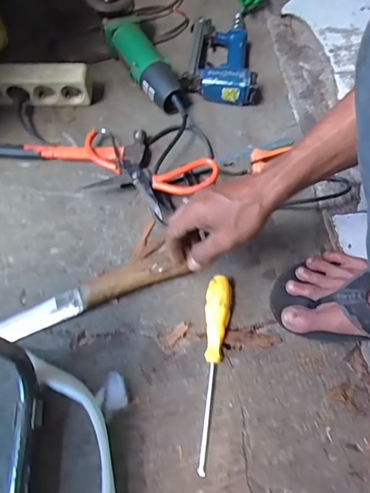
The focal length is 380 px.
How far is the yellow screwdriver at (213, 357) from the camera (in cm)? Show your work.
Opposite edges: (214, 276), (205, 476)
True size parallel to the image plane ≈ 24.1 cm
Size in pixels = √((214 − 205)² + (476 − 276)²) = 200 px
Distance from the camera = focal length × true size / size in pixels = 380 × 24.1 / 200 = 45.8 cm
